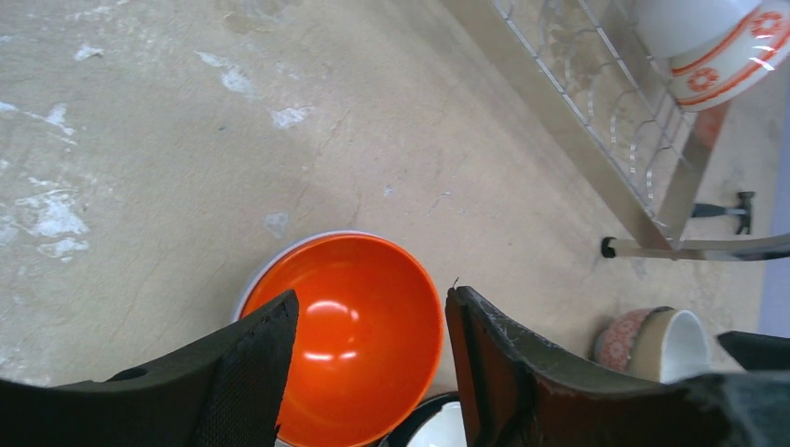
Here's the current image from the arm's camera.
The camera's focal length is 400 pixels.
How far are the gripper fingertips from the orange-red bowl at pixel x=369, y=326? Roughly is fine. 11 centimeters.
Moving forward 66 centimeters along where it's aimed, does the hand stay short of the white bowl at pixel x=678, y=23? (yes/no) No.
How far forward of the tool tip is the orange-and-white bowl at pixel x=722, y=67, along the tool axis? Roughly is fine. 26 centimeters.
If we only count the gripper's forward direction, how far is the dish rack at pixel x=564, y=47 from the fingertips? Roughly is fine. 32 centimeters.
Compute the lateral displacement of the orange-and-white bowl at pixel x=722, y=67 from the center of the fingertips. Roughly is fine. 30 centimeters to the right.
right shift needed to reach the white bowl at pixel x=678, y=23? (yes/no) Yes.
